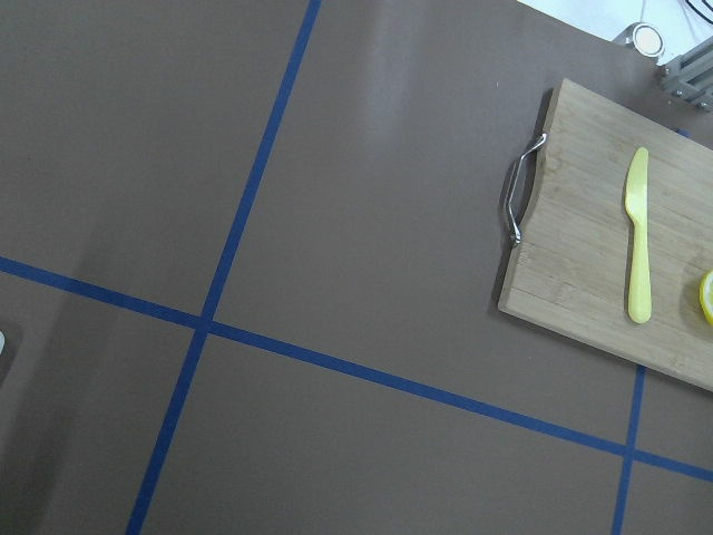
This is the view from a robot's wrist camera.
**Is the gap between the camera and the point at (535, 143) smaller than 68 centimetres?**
yes

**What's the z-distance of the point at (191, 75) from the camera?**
43.3 centimetres

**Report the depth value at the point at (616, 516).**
46.6 centimetres

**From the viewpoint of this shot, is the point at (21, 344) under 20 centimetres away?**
no

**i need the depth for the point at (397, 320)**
44.4 centimetres

